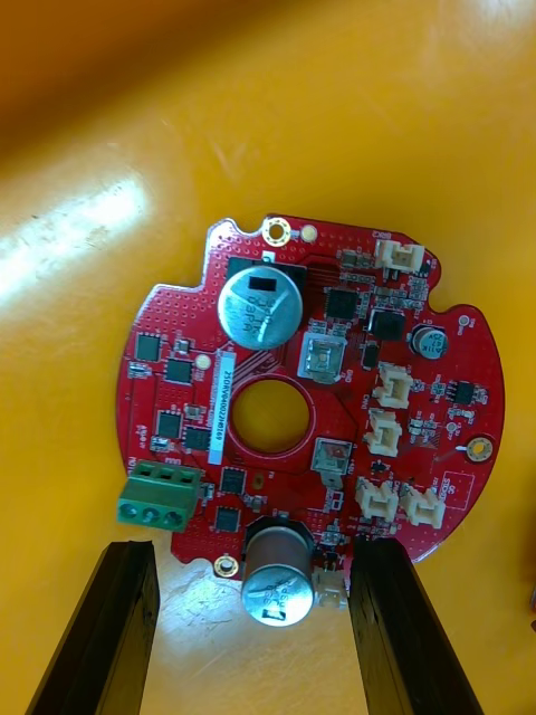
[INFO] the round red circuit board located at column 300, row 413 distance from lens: 0.109 metres
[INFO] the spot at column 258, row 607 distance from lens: 0.095 metres
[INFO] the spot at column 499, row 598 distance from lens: 0.133 metres
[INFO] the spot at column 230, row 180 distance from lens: 0.099 metres
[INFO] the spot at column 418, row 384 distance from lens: 0.100 metres
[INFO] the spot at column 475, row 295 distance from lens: 0.111 metres
